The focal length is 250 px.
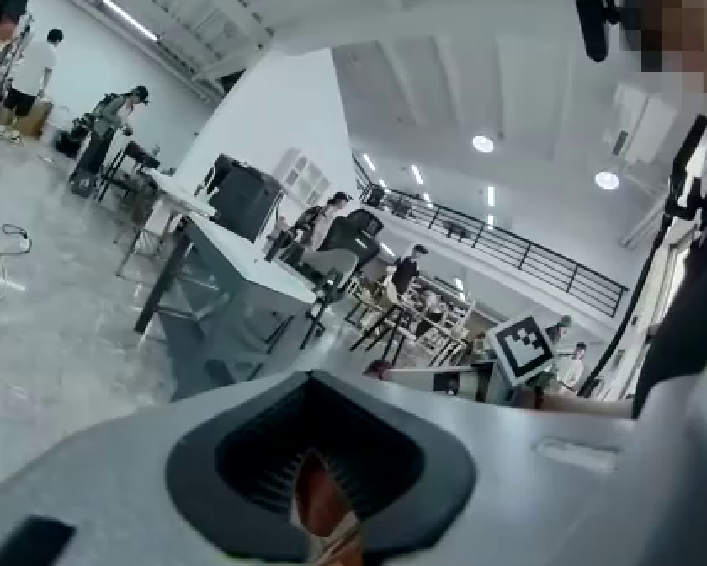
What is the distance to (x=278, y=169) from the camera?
3532mm

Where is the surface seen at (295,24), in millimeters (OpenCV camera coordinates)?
(-471, -2642, 1783)

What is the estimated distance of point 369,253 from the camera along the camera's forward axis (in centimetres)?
214.9

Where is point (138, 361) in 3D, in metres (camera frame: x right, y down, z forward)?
(-1.038, 0.434, 0.985)

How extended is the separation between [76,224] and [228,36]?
3092 millimetres

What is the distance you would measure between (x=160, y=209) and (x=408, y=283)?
3755 millimetres

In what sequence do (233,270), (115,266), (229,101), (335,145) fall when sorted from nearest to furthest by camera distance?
(233,270), (115,266), (229,101), (335,145)

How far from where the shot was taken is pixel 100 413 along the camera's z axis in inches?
24.70

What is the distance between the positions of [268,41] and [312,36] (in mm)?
878

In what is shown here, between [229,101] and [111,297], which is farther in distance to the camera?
[229,101]

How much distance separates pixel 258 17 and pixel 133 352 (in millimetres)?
3385

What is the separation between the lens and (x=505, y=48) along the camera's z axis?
3.174 m

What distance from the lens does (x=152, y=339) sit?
1190 mm

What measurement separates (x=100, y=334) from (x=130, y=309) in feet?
1.231

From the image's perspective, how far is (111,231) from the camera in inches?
70.87

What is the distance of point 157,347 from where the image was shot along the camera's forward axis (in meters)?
1.168

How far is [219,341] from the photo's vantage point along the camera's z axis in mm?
911

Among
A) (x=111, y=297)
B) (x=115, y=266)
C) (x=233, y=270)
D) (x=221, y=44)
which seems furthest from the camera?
(x=221, y=44)

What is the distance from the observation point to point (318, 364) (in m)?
1.716

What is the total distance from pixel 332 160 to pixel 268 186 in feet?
7.815

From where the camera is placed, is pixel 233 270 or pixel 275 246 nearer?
pixel 233 270

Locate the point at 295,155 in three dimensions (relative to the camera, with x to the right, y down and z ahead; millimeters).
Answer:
(-852, -1965, 3545)

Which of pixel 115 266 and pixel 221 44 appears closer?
pixel 115 266
